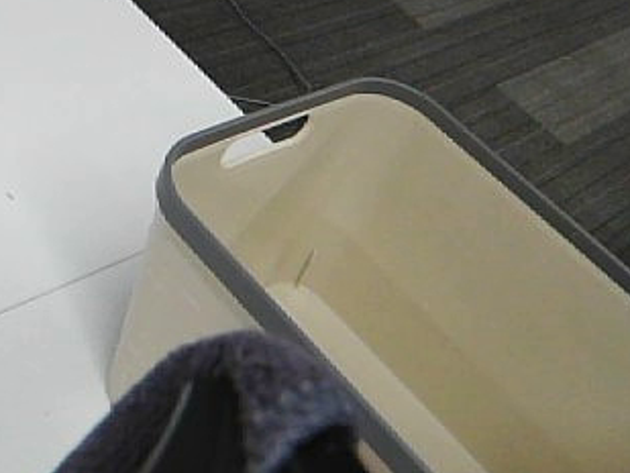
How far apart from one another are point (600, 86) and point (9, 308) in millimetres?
2459

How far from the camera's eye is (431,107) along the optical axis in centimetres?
72.7

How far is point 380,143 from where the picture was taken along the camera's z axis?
75.7cm

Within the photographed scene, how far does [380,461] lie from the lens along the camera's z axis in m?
0.531

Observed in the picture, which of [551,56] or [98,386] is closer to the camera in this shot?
[98,386]

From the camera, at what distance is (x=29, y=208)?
2.623 feet

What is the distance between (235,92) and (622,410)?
1.700 meters

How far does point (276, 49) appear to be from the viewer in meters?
2.462

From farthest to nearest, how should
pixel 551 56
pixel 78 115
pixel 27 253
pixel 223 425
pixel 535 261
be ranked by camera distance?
1. pixel 551 56
2. pixel 78 115
3. pixel 27 253
4. pixel 535 261
5. pixel 223 425

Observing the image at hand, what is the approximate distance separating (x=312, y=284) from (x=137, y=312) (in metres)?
0.234

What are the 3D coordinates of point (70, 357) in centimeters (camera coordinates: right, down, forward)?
(-17.6, 8.7, 71.9)

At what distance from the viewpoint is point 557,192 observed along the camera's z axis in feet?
8.093

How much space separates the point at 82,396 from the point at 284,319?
22.4 cm

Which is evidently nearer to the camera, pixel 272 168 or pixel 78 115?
pixel 272 168

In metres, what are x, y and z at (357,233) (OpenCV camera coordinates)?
(0.034, -0.003, 0.805)

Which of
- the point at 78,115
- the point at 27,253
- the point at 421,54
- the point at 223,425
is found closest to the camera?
the point at 223,425

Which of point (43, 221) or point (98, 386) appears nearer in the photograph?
point (98, 386)

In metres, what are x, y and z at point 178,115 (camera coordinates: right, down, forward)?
(-0.131, -0.116, 0.954)

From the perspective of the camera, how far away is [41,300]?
29.29 inches

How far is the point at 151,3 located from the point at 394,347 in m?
1.789

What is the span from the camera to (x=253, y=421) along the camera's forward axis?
0.105 meters

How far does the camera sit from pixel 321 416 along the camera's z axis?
0.351 feet

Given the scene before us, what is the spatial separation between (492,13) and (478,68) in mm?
333
